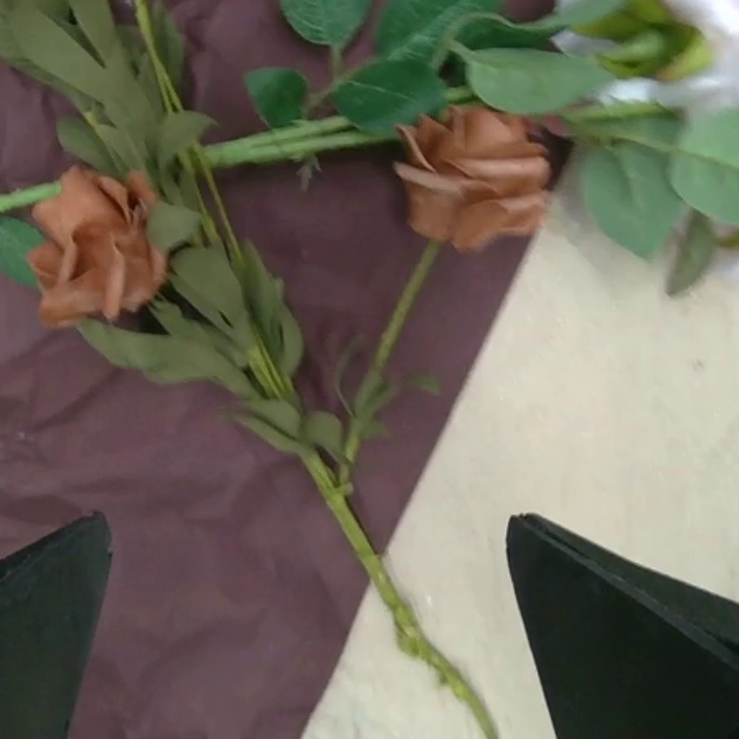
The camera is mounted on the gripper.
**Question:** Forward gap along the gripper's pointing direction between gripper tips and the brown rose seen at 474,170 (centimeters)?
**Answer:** About 9.8 centimeters, forward only.

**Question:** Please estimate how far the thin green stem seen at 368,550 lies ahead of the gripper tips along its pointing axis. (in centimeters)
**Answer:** 7.3 centimeters along the approach axis.

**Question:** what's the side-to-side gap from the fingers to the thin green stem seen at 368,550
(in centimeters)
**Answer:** Close to 2.3 centimeters to the right.

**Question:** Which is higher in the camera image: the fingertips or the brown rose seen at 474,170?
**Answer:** In the camera image, the brown rose seen at 474,170 appears higher than the fingertips.

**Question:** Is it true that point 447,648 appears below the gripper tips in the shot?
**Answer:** Yes.

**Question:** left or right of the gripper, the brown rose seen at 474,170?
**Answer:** It's right for the brown rose seen at 474,170.

